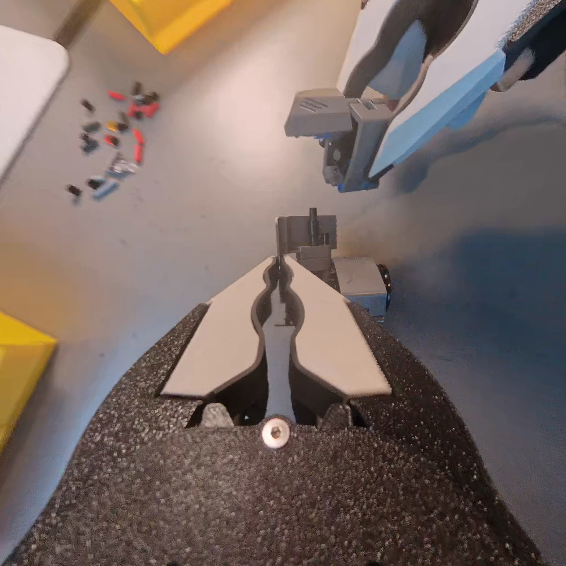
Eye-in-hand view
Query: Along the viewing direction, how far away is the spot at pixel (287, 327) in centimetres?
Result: ~18.7 centimetres
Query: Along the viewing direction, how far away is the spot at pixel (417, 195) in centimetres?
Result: ~19.5 centimetres
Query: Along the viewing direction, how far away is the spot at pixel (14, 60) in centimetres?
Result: ~25.5 centimetres
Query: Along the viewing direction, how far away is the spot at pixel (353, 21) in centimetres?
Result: ~22.8 centimetres
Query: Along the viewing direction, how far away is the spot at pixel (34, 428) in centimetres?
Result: ~19.3 centimetres
